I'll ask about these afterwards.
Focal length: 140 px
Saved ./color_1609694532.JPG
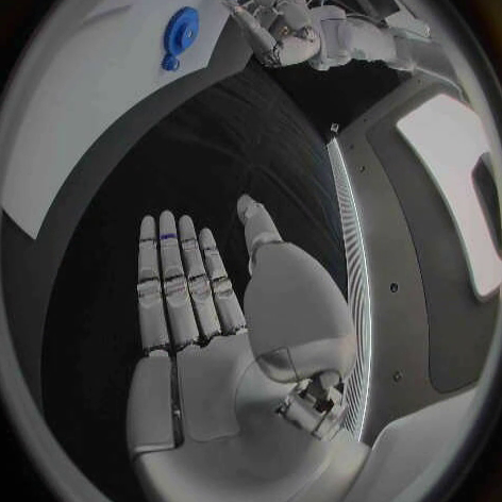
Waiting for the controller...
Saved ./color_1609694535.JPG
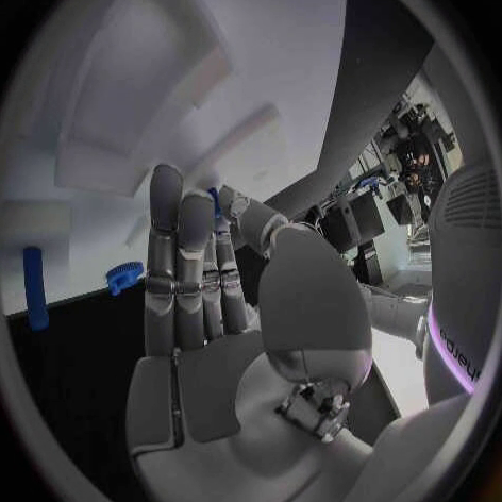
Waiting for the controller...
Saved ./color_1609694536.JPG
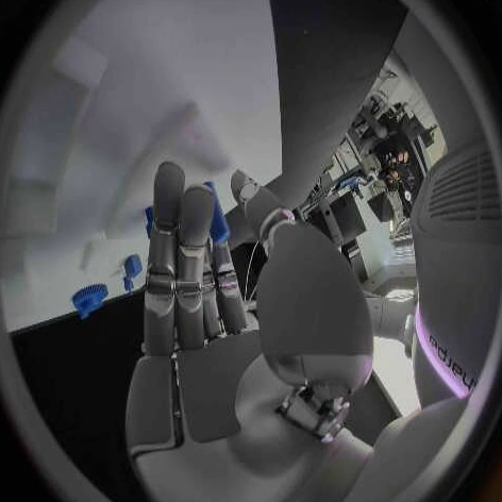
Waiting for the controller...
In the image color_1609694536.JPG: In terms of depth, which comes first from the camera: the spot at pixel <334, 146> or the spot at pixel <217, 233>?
The spot at pixel <217, 233> is nearer the lens.
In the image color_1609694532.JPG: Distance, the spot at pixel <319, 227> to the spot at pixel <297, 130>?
About 1.27 m, straight-line.
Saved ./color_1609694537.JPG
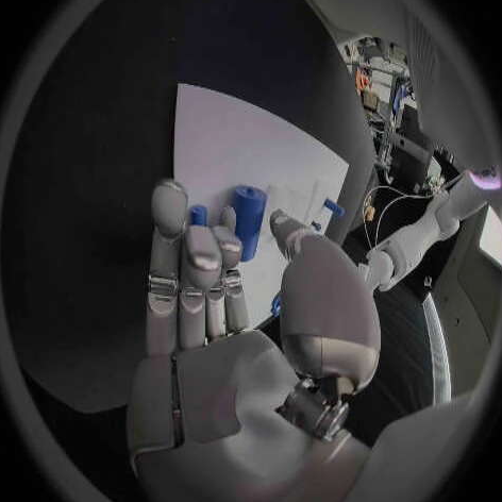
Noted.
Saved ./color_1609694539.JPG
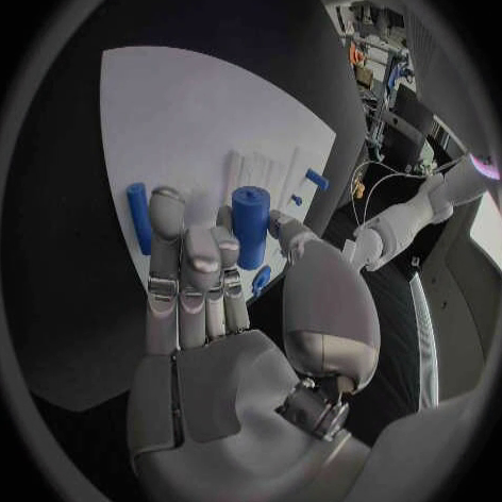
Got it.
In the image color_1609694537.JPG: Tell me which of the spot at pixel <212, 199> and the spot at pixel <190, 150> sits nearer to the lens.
Looks like the spot at pixel <190, 150>.
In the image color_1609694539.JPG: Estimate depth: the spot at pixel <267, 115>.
Depth: 0.13 m.
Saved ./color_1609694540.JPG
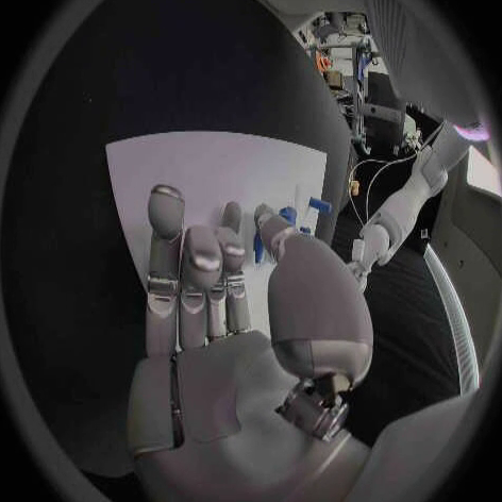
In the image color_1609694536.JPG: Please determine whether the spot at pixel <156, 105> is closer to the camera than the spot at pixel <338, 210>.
yes
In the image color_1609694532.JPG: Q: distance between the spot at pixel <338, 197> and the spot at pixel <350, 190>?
I'd say 0.21 m.
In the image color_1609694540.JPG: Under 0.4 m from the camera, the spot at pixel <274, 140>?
yes
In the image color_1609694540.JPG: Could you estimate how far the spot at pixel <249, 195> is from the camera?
I'd say 0.15 m.
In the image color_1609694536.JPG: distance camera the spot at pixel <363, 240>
It's about 2.70 m away.
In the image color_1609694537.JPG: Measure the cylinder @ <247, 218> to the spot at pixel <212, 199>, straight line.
It's about 0.04 m.
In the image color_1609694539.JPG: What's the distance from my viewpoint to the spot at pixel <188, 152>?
Around 0.10 m.
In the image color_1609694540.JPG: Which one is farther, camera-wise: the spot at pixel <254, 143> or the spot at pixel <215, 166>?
That would be the spot at pixel <254, 143>.
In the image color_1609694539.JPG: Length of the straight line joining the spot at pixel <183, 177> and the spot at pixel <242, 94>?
It's about 0.08 m.
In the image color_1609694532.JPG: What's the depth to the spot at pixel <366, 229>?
It's 1.36 m away.
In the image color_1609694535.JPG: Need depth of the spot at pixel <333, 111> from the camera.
I'd say 0.10 m.
